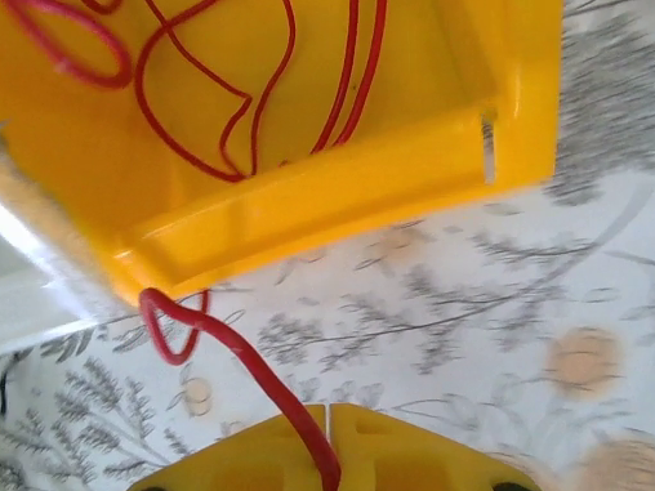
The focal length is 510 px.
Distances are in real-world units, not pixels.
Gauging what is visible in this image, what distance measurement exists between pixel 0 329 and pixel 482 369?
152 millimetres

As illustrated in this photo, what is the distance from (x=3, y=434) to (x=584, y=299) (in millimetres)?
221

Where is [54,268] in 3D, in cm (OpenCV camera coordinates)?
(-7.2, 0.6, 13.1)

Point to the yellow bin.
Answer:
[332,179]

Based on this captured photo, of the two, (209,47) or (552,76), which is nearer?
(552,76)

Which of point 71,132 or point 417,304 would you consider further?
point 417,304

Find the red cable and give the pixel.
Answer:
[307,434]

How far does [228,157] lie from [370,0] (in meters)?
0.069

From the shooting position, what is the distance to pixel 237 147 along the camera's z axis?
0.168 meters

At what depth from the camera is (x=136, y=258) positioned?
0.418 feet

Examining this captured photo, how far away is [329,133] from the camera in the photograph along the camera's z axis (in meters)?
0.163

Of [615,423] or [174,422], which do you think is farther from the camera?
[174,422]

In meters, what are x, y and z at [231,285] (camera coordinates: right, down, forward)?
(-0.034, 0.014, 0.176)

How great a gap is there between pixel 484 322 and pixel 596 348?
1.33 inches

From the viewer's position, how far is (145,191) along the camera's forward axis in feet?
0.510

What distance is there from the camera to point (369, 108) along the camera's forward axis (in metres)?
0.160

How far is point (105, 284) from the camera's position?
5.31 inches

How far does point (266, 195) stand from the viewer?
119 mm

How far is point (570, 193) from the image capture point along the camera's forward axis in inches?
6.04
